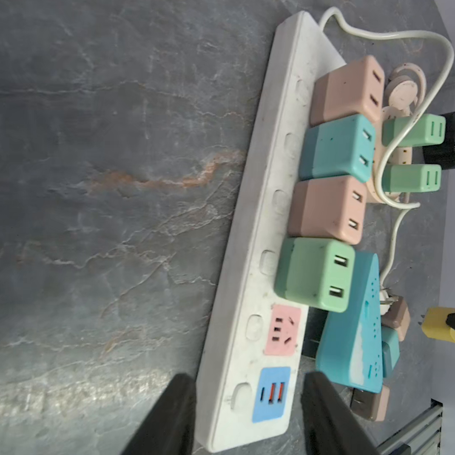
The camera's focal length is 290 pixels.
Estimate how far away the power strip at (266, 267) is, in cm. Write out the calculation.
True size ≈ 29.4 cm
Opposite edges: (235, 446), (311, 17)
Apparent size = √((311 - 235)² + (446 - 17)²) = 436 px
Distance = focal length · true size / apparent size = 290 · 29.4 / 436 = 19.6 cm
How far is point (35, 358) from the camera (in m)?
0.137
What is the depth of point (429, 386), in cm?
54.9
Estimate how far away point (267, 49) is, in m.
0.234
